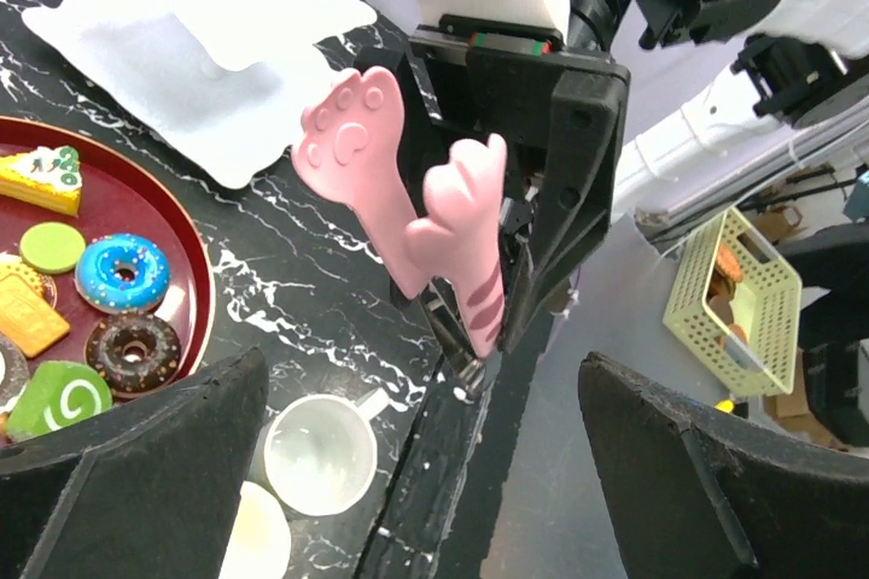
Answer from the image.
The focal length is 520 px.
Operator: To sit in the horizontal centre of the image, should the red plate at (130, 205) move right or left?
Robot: Right.
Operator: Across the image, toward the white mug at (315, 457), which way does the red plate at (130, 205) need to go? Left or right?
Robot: Right.
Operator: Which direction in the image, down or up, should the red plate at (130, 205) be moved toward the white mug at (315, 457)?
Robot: Down.
